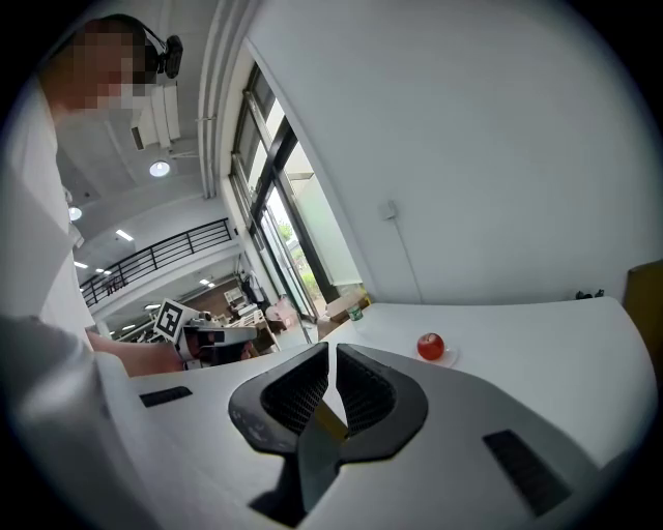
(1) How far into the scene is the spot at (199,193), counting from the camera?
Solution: 3.86m
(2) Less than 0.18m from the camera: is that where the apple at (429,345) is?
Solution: no
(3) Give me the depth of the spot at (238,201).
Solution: 3.75m
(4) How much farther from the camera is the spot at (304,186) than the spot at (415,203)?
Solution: 0.98m
